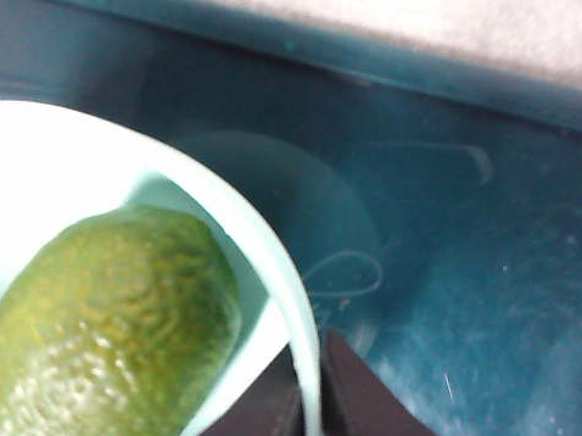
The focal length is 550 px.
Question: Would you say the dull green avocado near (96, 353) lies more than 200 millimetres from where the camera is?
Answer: No.

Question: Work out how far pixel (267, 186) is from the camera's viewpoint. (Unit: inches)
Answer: 6.0 inches.

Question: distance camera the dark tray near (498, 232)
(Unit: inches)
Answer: 5.5 inches.

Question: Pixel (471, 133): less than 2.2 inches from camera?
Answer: No.

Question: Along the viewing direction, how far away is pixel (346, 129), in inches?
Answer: 5.8 inches.

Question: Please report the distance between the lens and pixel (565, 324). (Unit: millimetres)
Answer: 139 millimetres.

